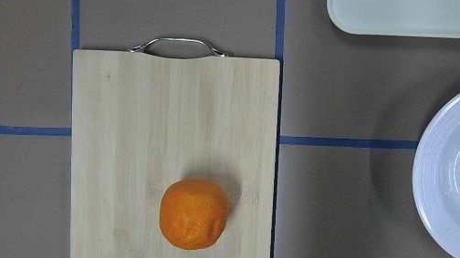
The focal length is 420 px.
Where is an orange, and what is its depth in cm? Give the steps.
Pixel: (194, 203)
Endpoints: (194, 179), (194, 249)
Apparent size = 249 - 179 = 70 px
True size ≈ 7.4 cm
Distance = focal length * true size / apparent size = 420 * 7.4 / 70 = 44.4 cm
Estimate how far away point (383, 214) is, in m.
0.509
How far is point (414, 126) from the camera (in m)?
0.498
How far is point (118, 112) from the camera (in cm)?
49.0
